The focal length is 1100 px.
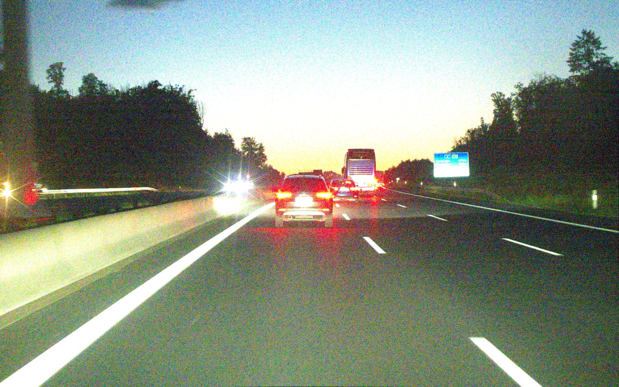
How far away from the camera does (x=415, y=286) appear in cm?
1575

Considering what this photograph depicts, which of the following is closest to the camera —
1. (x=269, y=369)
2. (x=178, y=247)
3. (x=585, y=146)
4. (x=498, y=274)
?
(x=269, y=369)

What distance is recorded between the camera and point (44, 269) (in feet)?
46.0

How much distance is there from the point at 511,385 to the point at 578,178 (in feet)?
208

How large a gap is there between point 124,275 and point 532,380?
942cm

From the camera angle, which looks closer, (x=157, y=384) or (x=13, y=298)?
(x=157, y=384)

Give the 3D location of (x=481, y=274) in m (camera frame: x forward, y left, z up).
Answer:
(17.80, -2.80, -1.36)

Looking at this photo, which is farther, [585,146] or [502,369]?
[585,146]

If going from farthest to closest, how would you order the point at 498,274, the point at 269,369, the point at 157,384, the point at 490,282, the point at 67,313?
the point at 498,274, the point at 490,282, the point at 67,313, the point at 269,369, the point at 157,384

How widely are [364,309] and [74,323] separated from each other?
3.48 meters

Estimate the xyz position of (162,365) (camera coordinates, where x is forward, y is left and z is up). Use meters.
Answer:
(9.11, 1.20, -1.44)

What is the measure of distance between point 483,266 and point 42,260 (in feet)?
27.8

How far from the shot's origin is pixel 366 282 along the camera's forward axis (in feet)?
53.5

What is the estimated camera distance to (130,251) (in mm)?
20031

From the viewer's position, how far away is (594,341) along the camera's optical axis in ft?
34.8

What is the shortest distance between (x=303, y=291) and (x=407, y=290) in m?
1.42

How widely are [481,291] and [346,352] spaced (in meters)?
5.72

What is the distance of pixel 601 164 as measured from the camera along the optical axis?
68.5 m

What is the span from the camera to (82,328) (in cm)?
1114

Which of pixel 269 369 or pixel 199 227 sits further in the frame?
pixel 199 227

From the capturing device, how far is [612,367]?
30.2ft

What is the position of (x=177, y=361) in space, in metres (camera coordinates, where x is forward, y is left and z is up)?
(9.19, 1.08, -1.42)

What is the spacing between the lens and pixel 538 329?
37.3 ft
